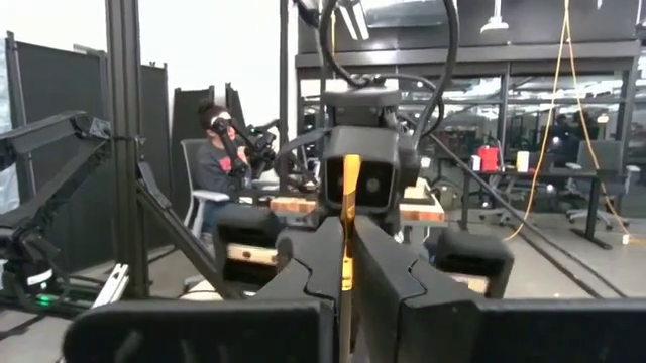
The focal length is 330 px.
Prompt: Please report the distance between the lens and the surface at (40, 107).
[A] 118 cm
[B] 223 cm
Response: [B]

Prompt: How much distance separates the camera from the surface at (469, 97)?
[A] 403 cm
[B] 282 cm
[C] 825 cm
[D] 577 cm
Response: [A]

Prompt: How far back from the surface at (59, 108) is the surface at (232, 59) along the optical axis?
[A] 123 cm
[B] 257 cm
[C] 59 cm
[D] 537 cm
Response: [A]

